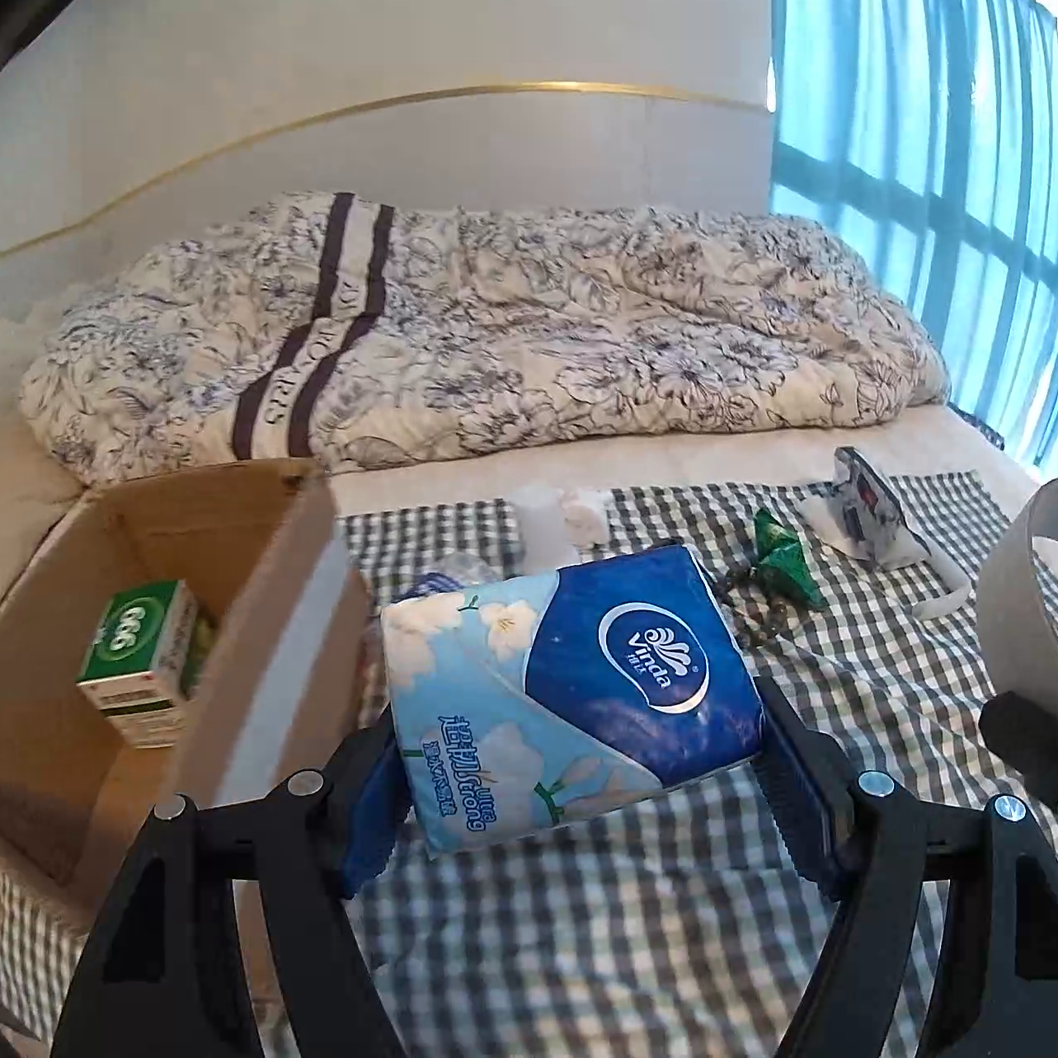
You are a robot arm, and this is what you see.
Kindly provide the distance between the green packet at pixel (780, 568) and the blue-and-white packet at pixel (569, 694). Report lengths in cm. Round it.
30 cm.
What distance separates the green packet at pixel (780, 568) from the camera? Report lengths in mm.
359 mm.
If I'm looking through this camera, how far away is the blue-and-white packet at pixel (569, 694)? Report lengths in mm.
91 mm.
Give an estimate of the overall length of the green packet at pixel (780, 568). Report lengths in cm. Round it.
8 cm.
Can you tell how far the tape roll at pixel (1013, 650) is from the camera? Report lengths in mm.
91 mm.
